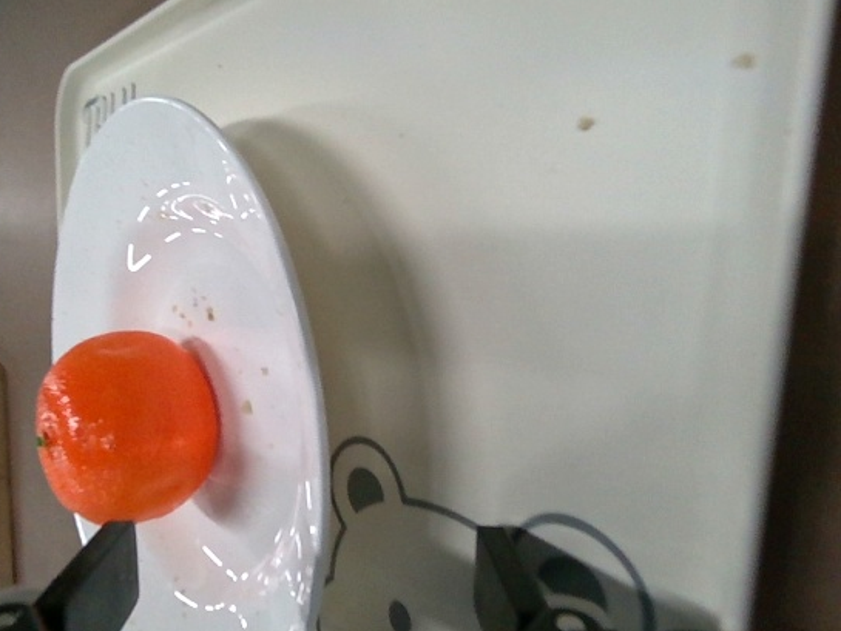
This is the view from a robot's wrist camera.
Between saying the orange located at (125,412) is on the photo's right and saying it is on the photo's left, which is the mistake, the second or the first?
The first
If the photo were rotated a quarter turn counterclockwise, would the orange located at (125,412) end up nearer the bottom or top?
Bottom
